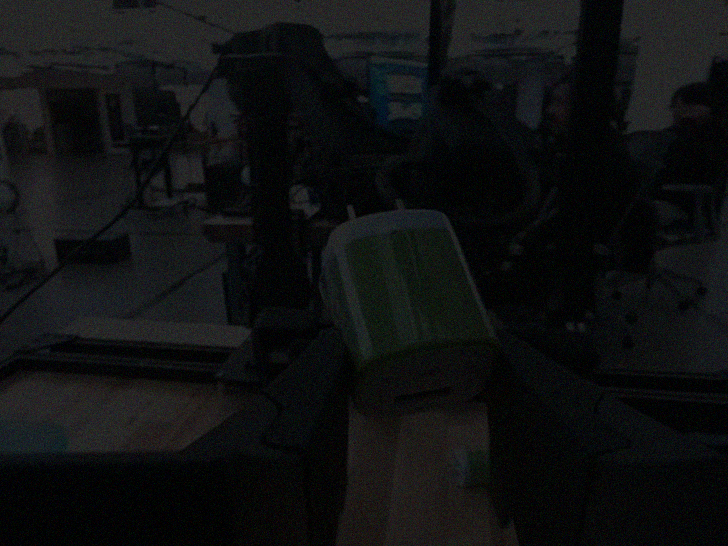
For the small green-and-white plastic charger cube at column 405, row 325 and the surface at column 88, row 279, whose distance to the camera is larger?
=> The surface at column 88, row 279.
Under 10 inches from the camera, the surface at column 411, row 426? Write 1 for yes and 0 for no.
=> 0
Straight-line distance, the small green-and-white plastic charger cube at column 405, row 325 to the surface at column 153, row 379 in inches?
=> They're about 26 inches apart.
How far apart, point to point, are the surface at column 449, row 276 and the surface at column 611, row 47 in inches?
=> Best guess: 19 inches.
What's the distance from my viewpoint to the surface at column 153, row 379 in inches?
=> 27 inches.
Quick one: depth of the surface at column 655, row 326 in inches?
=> Its depth is about 105 inches.
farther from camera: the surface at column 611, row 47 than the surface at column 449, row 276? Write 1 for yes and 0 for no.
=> 1
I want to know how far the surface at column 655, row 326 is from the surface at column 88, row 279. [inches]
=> Just about 151 inches.
